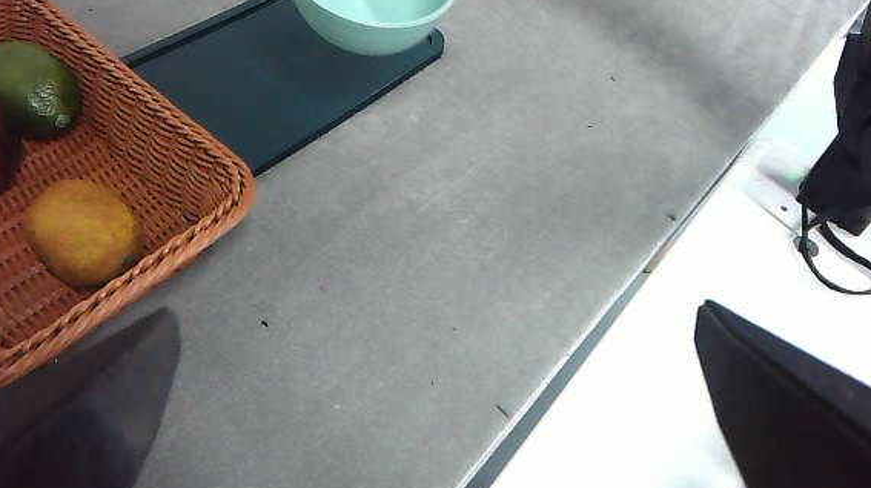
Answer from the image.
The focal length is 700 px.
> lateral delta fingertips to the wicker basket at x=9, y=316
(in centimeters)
left by 25.6
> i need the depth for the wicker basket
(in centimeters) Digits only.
41.5
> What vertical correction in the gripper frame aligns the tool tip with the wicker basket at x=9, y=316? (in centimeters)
down by 16.4
